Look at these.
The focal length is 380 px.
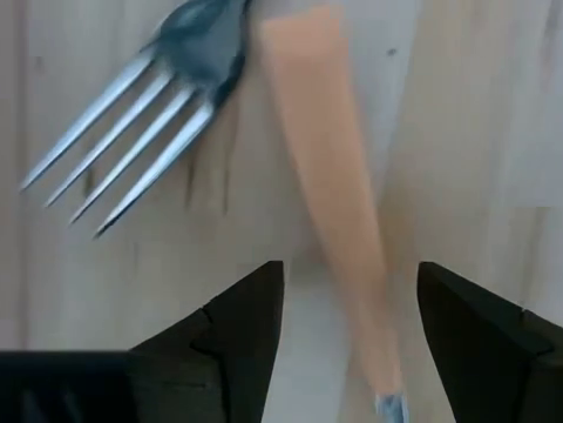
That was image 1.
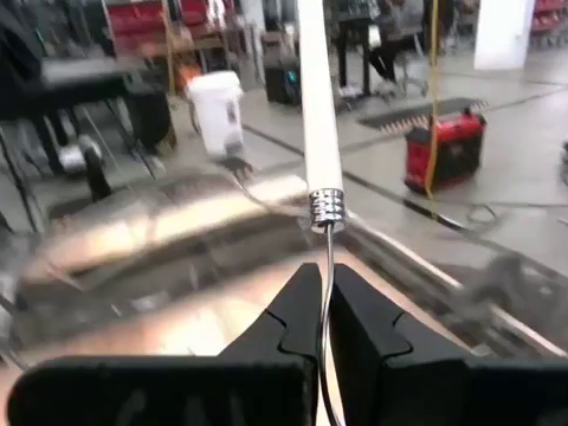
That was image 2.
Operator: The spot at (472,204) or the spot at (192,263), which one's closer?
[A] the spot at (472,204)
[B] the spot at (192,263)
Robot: [B]
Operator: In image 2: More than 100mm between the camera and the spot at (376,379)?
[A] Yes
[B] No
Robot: [B]
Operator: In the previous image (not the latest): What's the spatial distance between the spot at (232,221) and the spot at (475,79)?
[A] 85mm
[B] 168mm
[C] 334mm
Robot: [A]
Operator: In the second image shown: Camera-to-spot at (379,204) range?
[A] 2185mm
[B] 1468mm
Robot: [A]
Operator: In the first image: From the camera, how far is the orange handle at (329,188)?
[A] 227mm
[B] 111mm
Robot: [B]
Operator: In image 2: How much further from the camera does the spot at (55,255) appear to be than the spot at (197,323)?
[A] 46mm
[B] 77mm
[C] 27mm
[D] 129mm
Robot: [B]
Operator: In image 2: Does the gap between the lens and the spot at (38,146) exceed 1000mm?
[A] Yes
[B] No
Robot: [A]
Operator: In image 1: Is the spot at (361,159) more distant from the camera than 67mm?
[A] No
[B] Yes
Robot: [B]
